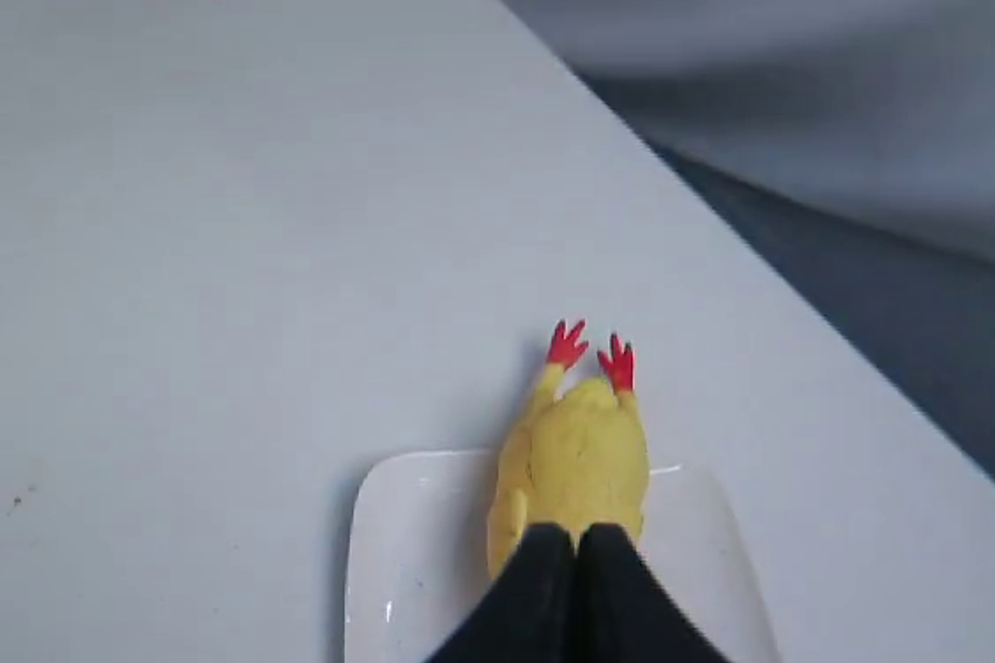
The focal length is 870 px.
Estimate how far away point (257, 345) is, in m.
0.585
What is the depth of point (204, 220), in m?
0.653
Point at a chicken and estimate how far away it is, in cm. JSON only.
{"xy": [575, 449], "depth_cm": 46.2}
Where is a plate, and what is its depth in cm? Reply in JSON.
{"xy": [417, 557], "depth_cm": 50.4}
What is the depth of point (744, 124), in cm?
97.7
